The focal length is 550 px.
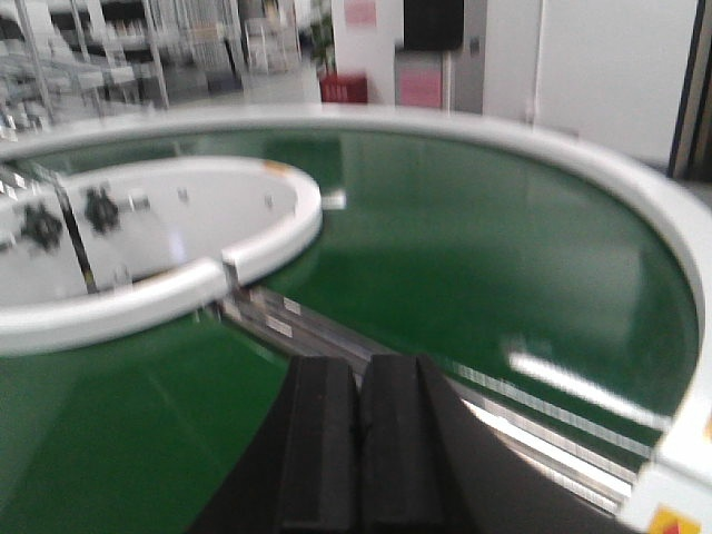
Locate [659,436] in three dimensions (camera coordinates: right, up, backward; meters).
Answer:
(0.248, -0.154, -0.447)

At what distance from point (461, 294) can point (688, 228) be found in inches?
12.39

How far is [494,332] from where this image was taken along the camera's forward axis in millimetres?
588

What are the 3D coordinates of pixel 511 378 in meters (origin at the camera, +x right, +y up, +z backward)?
(0.150, -0.124, -0.520)

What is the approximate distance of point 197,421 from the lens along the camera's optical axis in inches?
19.54

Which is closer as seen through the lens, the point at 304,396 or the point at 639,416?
the point at 304,396

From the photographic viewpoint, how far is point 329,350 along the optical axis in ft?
1.909

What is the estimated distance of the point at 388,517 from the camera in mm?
76

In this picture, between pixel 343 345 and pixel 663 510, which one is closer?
pixel 663 510

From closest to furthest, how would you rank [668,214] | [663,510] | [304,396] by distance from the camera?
[304,396]
[663,510]
[668,214]

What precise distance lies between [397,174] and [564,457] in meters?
0.746

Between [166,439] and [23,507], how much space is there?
4.37 inches

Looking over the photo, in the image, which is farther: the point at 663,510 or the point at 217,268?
the point at 217,268

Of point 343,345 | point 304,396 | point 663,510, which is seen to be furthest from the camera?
point 343,345

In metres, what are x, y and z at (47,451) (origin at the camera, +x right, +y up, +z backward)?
(-0.261, -0.175, -0.475)

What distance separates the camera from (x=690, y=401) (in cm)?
43.0

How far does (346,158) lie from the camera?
1.230m

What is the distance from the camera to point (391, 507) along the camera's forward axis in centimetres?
7.8

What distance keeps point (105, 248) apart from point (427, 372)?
1.122m

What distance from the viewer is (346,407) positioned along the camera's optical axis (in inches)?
3.86

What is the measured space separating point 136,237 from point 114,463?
2.446ft

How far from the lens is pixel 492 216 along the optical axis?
87.5 centimetres

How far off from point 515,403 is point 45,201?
903 mm
